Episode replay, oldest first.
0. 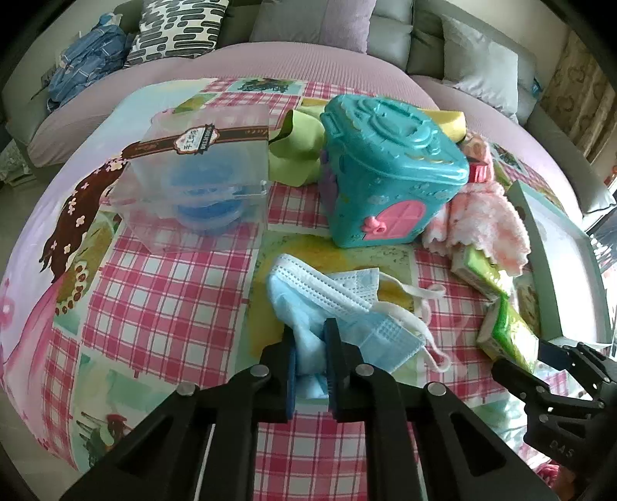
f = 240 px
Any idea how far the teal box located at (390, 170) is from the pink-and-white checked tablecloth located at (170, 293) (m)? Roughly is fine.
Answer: 0.15 meters.
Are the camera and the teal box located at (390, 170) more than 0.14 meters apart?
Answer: No.
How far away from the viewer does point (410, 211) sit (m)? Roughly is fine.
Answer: 0.13 meters.
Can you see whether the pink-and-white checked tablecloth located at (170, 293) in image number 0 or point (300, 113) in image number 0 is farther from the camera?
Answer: Point (300, 113) in image number 0.
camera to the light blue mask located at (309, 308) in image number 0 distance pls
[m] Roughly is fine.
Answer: 0.12 meters.
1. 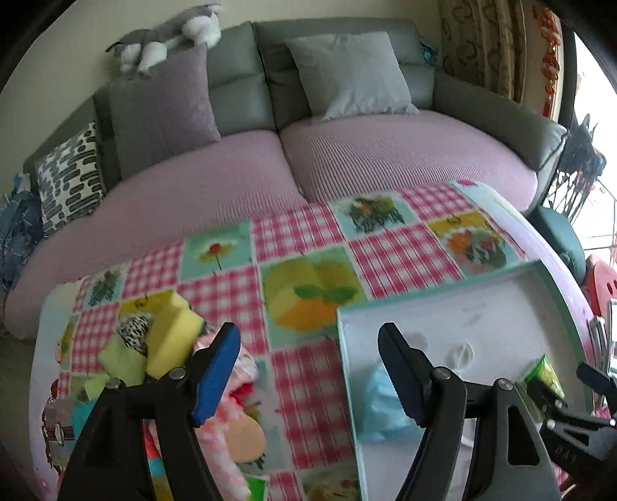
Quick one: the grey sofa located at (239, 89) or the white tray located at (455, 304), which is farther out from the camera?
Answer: The grey sofa.
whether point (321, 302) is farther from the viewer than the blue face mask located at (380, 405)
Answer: Yes.
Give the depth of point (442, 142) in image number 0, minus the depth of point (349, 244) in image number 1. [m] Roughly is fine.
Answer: -0.20 meters.
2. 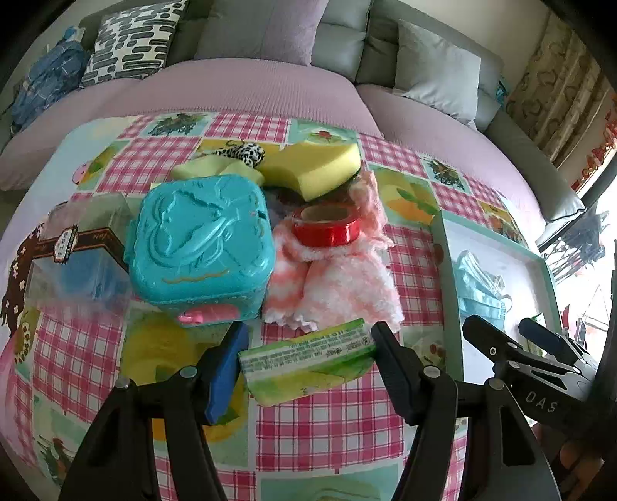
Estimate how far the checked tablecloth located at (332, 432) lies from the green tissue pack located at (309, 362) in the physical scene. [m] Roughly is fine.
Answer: 0.10 meters.
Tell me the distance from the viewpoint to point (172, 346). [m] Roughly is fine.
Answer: 0.15 meters.
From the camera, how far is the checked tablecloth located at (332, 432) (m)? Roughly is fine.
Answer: 0.15 meters.
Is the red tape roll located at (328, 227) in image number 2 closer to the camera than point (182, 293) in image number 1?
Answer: Yes.
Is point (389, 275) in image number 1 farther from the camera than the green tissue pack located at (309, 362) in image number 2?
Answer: Yes.
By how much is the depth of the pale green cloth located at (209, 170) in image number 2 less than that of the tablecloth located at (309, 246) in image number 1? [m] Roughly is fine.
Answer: 0.11 meters.
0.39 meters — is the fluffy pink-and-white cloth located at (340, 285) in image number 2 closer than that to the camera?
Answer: Yes.
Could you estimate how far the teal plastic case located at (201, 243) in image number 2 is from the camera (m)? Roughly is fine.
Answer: 0.11 meters.
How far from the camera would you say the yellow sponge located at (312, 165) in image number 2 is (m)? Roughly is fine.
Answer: 0.19 meters.
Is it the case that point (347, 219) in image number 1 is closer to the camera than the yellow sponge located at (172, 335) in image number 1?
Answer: No.
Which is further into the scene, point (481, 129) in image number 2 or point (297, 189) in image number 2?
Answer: Point (481, 129) in image number 2.
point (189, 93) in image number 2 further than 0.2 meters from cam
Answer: Yes.
